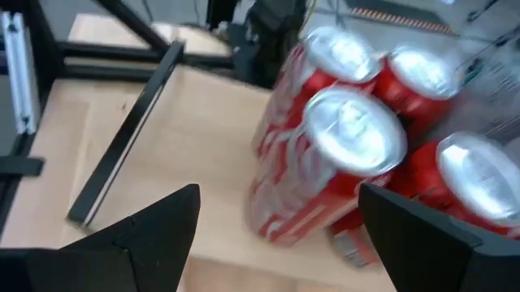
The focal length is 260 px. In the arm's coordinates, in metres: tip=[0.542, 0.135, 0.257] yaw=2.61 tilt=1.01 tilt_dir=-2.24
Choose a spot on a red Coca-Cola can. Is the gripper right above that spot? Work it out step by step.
Red Coca-Cola can: at (342, 150)
Going straight down, the gripper lands at: (239, 259)
Offset right in the image: about 0.029 m
Offset up in the image: about 0.023 m
Image right, in the arm's axes = (cos(yaw), sin(yaw)) = (cos(2.61), sin(2.61)) = (-0.862, 0.507)
Image up, in the arm's axes = (-sin(yaw), cos(yaw)) = (-0.507, -0.862)
Move = offset right * image right + offset up * image up = 0.029 * (-0.862, 0.507) + 0.023 * (-0.507, -0.862) = (-0.037, -0.005) m
Goal = tip + move = (0.542, 0.135) + (-0.037, -0.005) = (0.505, 0.130) m
Distance to move = sqrt((-0.037)^2 + (-0.005)^2) = 0.037 m
Lined up (within 0.02 m)? 0.037 >= 0.02, so no
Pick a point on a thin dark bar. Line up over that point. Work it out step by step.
Thin dark bar: at (91, 191)
Going straight down, the gripper lands at: (239, 259)
Offset right in the image: about -0.104 m
Offset up in the image: about 0.027 m
Image right, in the arm's axes = (cos(yaw), sin(yaw)) = (cos(2.61), sin(2.61)) = (-0.862, 0.507)
Image up, in the arm's axes = (-sin(yaw), cos(yaw)) = (-0.507, -0.862)
Move = offset right * image right + offset up * image up = -0.104 * (-0.862, 0.507) + 0.027 * (-0.507, -0.862) = (0.076, -0.076) m
Goal = tip + move = (0.542, 0.135) + (0.076, -0.076) = (0.618, 0.059) m
Distance to move = sqrt(0.076^2 + (-0.076)^2) = 0.107 m
Lined up already (within 0.02 m)? 0.107 >= 0.02, so no
